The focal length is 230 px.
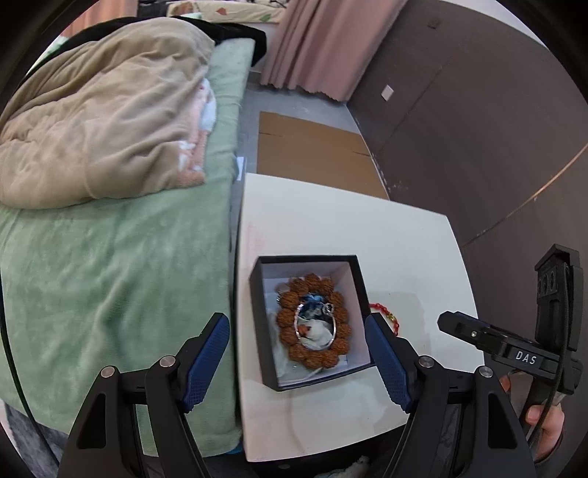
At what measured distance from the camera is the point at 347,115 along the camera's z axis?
4.687 ft

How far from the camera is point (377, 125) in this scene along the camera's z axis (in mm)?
1164

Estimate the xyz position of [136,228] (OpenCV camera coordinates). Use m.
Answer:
(-0.194, -0.033, 0.226)

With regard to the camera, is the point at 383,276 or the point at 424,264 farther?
the point at 424,264

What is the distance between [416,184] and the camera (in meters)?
0.925

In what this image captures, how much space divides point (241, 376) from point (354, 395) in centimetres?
13.1

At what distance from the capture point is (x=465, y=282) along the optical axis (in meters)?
0.365

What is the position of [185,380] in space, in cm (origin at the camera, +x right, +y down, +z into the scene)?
(-3.9, 4.4, 6.4)

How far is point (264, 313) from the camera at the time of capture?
0.182 metres

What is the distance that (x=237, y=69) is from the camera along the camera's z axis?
499 millimetres

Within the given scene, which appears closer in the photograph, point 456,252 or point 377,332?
point 377,332

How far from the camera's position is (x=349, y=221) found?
13.05 inches

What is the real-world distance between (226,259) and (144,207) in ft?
0.438

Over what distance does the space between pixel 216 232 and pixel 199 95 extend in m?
0.320

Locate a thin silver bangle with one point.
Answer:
[334, 325]

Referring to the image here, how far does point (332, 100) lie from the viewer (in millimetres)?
1490

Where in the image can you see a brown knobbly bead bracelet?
[290, 318]

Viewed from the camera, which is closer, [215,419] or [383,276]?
[215,419]

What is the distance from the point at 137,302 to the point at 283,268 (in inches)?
6.45
